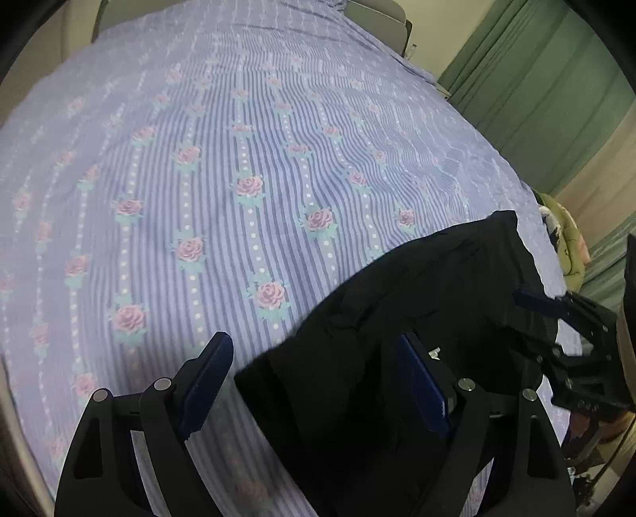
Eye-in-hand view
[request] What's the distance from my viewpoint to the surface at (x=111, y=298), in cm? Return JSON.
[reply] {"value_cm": 12.0}
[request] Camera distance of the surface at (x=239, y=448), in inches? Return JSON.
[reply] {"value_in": 4.5}
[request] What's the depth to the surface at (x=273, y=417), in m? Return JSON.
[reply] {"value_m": 0.121}
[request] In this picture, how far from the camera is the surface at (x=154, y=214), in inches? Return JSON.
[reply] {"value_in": 6.0}
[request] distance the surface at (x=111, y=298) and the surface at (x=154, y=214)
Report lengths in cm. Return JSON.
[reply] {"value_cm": 7.0}
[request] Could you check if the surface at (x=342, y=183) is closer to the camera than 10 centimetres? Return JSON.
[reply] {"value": false}
